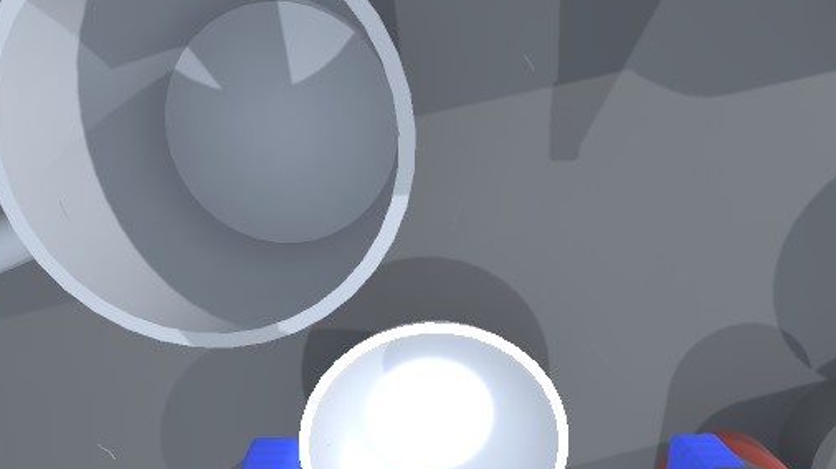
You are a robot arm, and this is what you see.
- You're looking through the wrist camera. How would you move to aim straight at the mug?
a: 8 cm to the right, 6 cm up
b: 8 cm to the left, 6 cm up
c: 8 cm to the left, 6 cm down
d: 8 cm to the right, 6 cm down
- b
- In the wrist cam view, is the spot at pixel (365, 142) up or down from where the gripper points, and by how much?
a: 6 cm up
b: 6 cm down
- a
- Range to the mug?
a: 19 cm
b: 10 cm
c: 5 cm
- a
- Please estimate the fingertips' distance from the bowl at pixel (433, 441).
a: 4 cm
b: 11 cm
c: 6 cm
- b
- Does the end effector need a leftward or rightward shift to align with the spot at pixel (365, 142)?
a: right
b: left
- b
